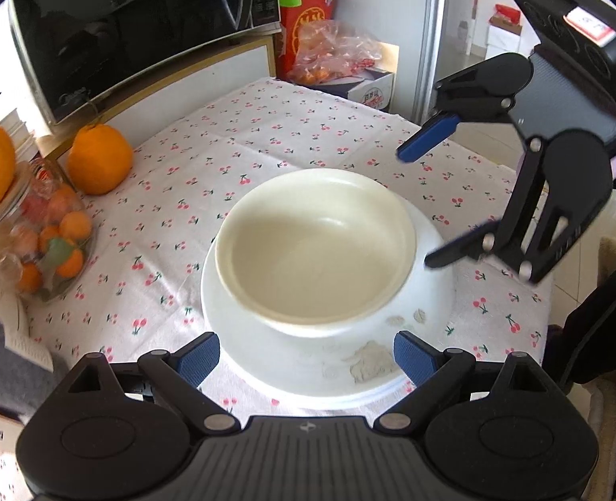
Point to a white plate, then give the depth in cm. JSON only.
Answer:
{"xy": [309, 374], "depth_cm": 16.6}

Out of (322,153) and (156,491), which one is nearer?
(156,491)

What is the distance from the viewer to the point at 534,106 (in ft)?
0.391

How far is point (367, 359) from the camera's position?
0.571ft

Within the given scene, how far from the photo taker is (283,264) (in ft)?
0.619

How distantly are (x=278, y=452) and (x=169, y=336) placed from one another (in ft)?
0.659

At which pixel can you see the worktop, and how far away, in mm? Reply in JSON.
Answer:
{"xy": [289, 126], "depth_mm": 400}

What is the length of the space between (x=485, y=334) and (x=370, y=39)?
77.2cm

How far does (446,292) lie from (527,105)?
5.49 inches

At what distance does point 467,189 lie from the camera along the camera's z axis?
1.016ft

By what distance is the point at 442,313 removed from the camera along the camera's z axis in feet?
0.608

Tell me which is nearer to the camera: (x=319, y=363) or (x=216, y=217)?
(x=319, y=363)

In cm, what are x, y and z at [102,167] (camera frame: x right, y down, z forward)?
(-25.5, -10.8, 29.7)

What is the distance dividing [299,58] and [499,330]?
30.05 inches

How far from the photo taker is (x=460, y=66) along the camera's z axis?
861mm

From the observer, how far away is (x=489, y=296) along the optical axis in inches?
8.79

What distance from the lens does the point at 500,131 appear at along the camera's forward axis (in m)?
1.032

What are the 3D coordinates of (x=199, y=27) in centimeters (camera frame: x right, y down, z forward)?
(-16.9, -35.4, 34.7)

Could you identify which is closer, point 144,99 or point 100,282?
point 100,282
